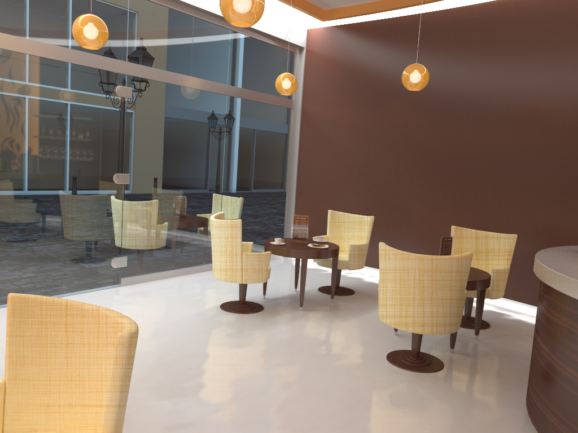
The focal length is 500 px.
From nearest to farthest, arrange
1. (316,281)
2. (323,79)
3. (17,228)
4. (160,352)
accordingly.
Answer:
(160,352) → (17,228) → (316,281) → (323,79)

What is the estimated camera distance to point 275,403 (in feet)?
11.0

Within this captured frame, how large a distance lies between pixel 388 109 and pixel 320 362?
444 cm

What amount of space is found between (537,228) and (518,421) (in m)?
3.20

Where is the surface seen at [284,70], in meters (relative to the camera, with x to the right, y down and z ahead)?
(-0.08, -2.34, 7.98)

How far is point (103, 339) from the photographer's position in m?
1.98

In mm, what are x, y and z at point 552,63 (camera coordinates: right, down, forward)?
(3036, -1760, 5771)

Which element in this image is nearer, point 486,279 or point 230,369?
point 230,369

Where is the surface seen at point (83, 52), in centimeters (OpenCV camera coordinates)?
(-218, -174, 531)

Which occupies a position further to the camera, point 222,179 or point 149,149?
point 222,179

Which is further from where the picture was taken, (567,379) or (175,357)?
(175,357)

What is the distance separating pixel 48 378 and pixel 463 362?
11.2 ft

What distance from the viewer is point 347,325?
5111mm

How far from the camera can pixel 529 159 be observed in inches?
236

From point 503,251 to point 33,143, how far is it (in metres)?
5.04

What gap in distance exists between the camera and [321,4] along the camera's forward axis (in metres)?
7.52

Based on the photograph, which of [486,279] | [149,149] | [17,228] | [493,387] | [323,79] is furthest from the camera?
[323,79]

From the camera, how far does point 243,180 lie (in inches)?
297

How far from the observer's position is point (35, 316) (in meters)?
2.04

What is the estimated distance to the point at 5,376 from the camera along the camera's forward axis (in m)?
2.01

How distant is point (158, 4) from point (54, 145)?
7.07ft

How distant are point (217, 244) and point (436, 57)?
160 inches

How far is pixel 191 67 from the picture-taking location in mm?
6487
